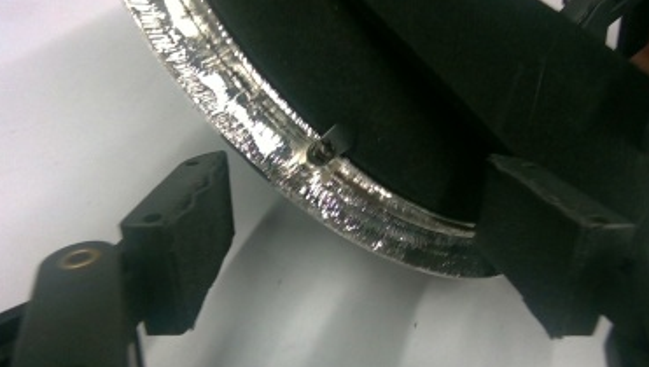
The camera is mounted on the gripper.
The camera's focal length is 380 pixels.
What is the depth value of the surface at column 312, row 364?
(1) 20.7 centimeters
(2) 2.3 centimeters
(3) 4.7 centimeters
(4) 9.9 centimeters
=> 4
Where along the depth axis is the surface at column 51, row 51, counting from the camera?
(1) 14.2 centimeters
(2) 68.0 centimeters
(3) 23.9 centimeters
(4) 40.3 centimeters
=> 1
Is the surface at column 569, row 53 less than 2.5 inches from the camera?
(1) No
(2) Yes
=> 1
